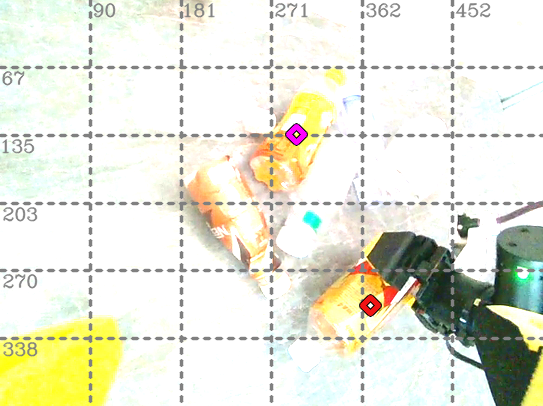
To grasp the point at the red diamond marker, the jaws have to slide right.
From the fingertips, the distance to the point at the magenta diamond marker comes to 35.2 centimeters.
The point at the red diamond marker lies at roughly 38.2 centimeters from the camera.
